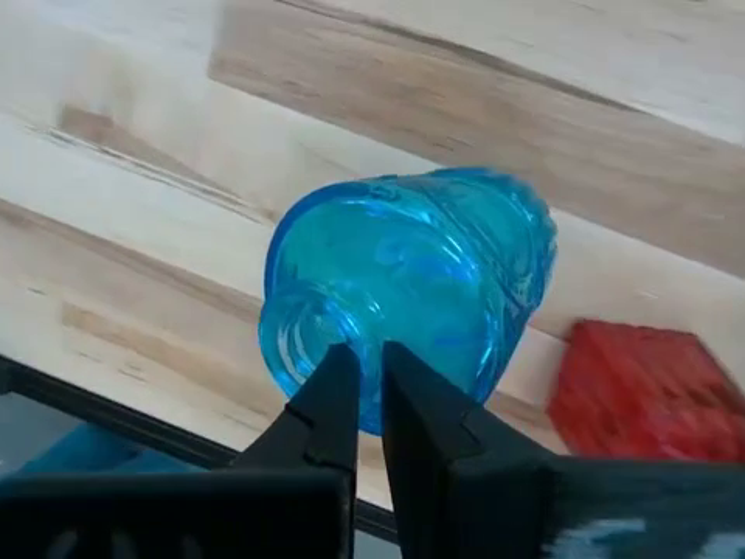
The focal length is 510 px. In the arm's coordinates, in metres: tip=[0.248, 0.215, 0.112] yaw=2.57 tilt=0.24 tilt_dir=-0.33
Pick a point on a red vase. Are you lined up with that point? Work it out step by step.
Red vase: pixel (654, 395)
Spot straight below the gripper: (408, 213)
Error right in the picture ≈ 0.094 m
Error up in the picture ≈ -0.049 m
Picture right, in the arm's axes = (cos(yaw), sin(yaw)) = (cos(2.57), sin(2.57)) = (-0.841, 0.541)
Picture up, in the arm's axes = (-sin(yaw), cos(yaw)) = (-0.541, -0.841)
Move = error right · picture right + error up · picture up = 0.094 · (-0.841, 0.541) + (-0.049) · (-0.541, -0.841) = (-0.053, 0.092) m
Target = tip + move = (0.248, 0.215) + (-0.053, 0.092) = (0.195, 0.307) m
Distance to move = √((-0.053)² + 0.092²) = 0.106 m
Lined up (within 0.02 m)? 0.106 ≥ 0.02, so no
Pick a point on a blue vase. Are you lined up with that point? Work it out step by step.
Blue vase: pixel (404, 288)
Spot straight below the gripper: (408, 213)
Error right in the picture ≈ 0.007 m
Error up in the picture ≈ 0.014 m (as if seen from straight overhead; perspective puts the point's pixel below the landing spot)
Picture right, in the arm's axes = (cos(yaw), sin(yaw)) = (cos(2.57), sin(2.57)) = (-0.841, 0.541)
Picture up, in the arm's axes = (-sin(yaw), cos(yaw)) = (-0.541, -0.841)
Move = error right · picture right + error up · picture up = 0.007 · (-0.841, 0.541) + 0.014 · (-0.541, -0.841) = (-0.013, -0.008) m
Target = tip + move = (0.248, 0.215) + (-0.013, -0.008) = (0.235, 0.207) m
Distance to move = √((-0.013)² + (-0.008)²) = 0.015 m
Lined up (within 0.02 m)? 0.015 < 0.02, so yes
